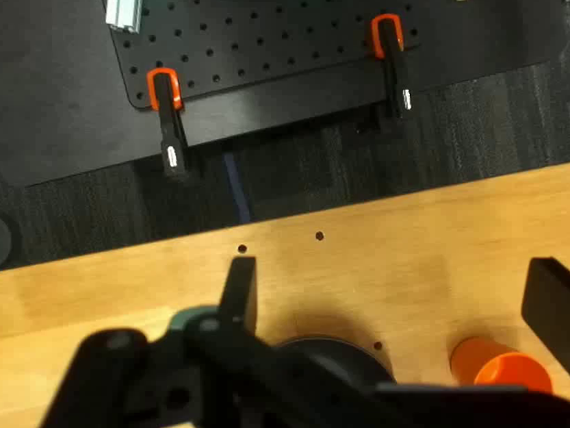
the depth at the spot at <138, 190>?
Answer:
~132.4 centimetres
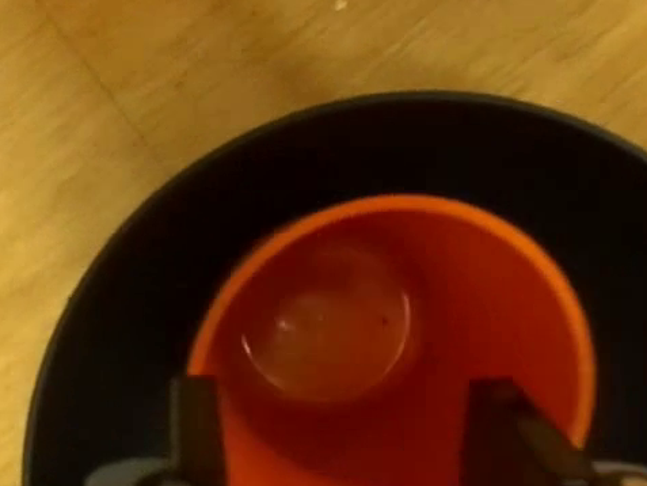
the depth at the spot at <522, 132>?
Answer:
~22.3 centimetres
